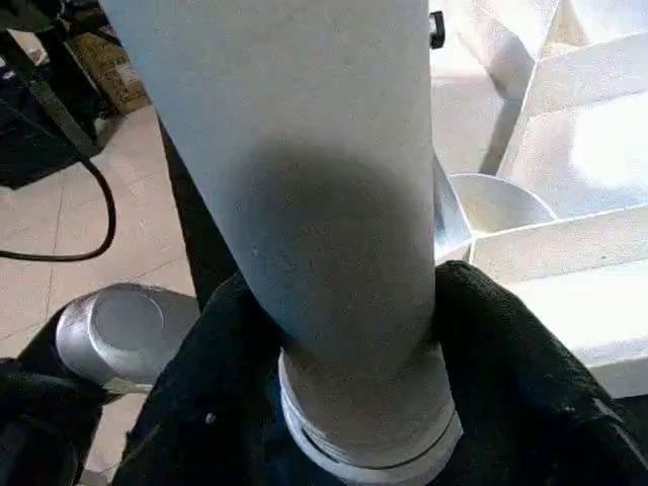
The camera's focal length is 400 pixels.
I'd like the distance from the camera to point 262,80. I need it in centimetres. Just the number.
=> 4.9
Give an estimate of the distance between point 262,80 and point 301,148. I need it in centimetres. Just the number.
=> 1.0
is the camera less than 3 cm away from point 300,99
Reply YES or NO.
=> NO
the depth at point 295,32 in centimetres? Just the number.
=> 4.6
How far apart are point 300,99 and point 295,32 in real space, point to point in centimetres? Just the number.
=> 0.8
